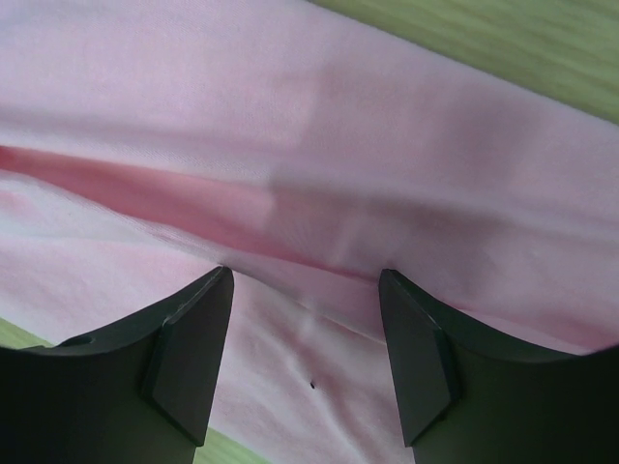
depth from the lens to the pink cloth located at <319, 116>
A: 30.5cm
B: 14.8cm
B

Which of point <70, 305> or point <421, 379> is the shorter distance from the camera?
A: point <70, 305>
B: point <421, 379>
B

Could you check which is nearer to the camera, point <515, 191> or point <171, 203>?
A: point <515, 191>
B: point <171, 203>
A

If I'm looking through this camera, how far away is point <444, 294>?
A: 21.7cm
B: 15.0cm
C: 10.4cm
B

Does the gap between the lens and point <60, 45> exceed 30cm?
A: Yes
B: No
B

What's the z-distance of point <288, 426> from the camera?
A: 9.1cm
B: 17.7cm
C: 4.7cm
B

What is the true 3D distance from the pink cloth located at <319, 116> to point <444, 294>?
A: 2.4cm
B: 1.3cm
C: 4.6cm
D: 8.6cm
D

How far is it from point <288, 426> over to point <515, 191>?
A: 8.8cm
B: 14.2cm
B

